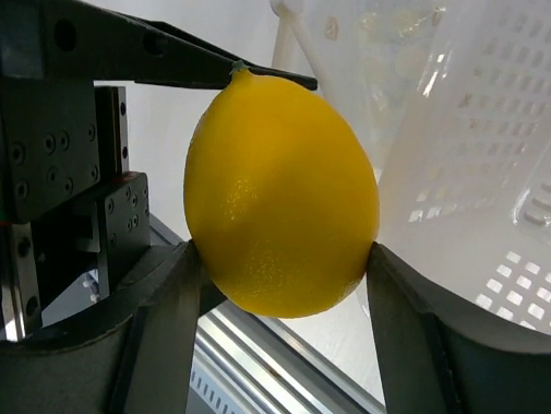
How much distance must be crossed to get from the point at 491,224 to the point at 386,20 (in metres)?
0.138

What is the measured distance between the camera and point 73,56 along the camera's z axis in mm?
112

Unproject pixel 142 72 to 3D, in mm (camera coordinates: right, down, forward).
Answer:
(-42, -42, 135)

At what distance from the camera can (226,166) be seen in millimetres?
125

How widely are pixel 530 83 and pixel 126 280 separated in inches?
7.82

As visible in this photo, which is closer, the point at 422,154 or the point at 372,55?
the point at 422,154

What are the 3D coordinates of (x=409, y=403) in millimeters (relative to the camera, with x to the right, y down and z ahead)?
(29, 43, 92)

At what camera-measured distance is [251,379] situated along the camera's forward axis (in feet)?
1.401

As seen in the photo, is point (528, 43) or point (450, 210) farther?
point (450, 210)

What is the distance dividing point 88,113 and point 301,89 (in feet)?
0.251

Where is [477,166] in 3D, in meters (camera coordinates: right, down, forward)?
(0.094, -0.019, 0.195)

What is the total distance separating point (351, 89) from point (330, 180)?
180 millimetres

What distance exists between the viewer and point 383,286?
0.376ft

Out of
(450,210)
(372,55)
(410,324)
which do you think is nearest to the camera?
(410,324)

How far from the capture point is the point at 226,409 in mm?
467

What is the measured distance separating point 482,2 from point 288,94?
0.235 ft

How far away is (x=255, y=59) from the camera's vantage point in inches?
13.06

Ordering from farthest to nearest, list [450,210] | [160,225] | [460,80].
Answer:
[160,225]
[450,210]
[460,80]

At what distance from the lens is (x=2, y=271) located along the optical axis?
0.129 metres

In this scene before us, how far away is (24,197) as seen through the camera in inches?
4.71

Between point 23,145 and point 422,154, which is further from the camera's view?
point 422,154

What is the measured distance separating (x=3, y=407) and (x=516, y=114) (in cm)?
21.0

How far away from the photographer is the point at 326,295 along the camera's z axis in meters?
0.135
